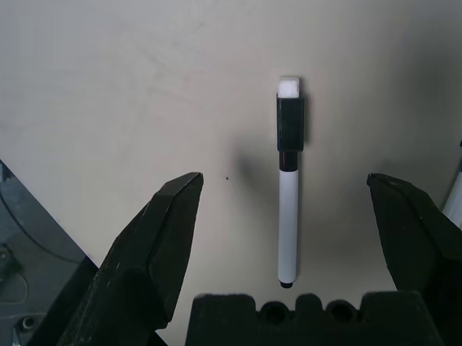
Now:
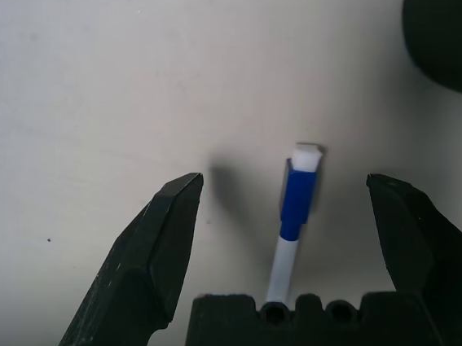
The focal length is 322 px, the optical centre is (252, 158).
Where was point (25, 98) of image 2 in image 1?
[238, 38]
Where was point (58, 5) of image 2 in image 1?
out of view
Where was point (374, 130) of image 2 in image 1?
out of view
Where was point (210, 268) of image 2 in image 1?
hidden
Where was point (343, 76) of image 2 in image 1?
out of view
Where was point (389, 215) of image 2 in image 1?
on the gripper
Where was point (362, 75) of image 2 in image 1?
out of view
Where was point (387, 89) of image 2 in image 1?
out of view
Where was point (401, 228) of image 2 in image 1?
on the gripper
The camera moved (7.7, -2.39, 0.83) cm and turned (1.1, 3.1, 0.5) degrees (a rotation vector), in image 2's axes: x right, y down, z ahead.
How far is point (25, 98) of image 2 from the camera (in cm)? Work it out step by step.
In image 1: (238, 38)
Lens distortion: small
With the camera's turn undone = (238, 38) rotated by (-1.1, -3.1, -0.5) degrees = (220, 45)
Parallax in x = 220 - 25 = 195 px
Pixels from centre = 220 - 252 = -32 px
Depth = (focal length × move right - pixels from centre × move ahead) / parallax = (322 × 7.7 - (-32) × 0.83) / 195 = (2479.4 - (-26.56)) / 195 = 2505.96 / 195 = 12.9 cm
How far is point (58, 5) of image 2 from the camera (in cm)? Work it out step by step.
In image 1: out of view, so can't triangulate
Depth ≈ 11.3 cm
